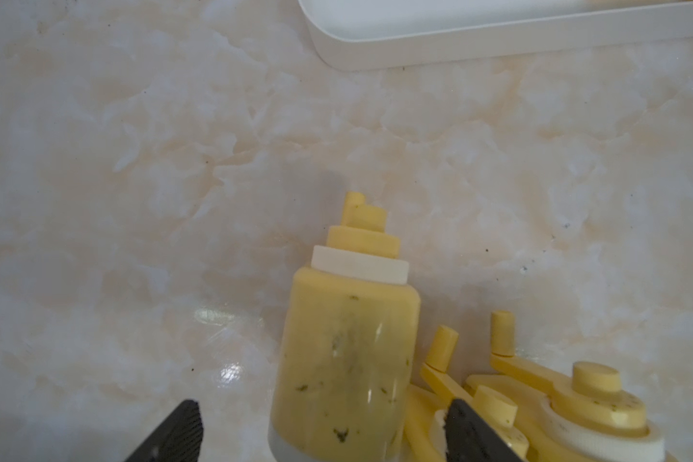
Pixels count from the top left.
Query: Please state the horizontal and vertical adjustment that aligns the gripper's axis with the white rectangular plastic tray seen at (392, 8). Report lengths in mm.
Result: 38 mm right, then 112 mm up
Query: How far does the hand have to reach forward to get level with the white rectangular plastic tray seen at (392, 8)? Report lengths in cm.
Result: 15.4 cm
